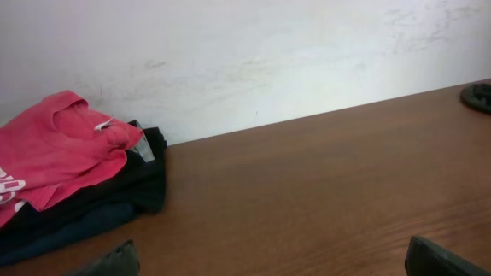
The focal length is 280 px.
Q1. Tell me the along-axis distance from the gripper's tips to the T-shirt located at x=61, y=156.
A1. 25.4 cm

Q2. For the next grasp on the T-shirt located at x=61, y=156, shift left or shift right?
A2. left

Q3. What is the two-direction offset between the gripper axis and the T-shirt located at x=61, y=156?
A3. left: 28.2 cm and down: 9.1 cm

